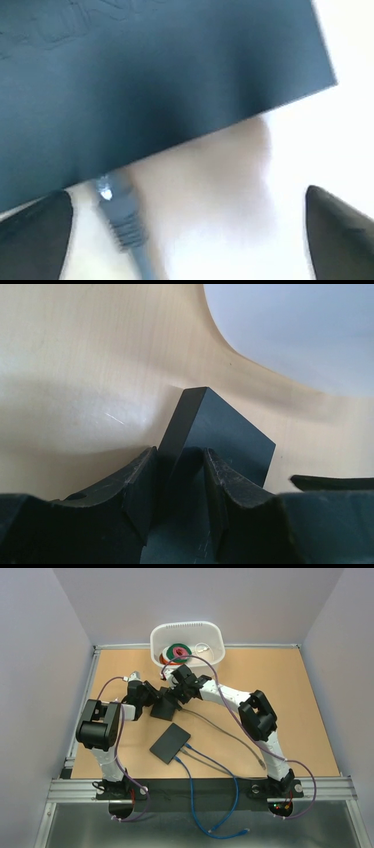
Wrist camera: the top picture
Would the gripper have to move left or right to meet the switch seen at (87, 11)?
I'm going with left.
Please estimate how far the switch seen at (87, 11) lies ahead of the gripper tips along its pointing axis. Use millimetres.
Close to 34 millimetres.
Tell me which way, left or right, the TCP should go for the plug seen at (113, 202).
The plug seen at (113, 202)? left.
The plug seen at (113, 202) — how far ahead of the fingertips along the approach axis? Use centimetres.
Something like 1.3 centimetres.
